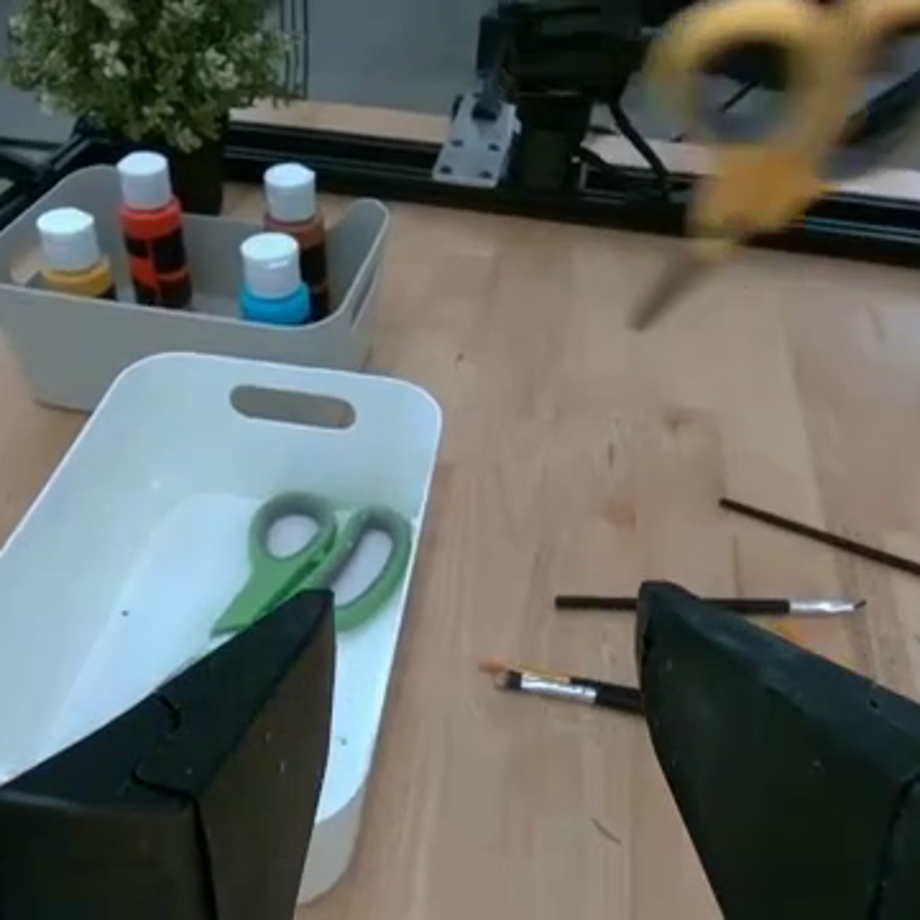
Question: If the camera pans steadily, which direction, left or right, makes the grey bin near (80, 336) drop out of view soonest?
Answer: right

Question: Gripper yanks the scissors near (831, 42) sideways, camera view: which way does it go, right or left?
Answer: left

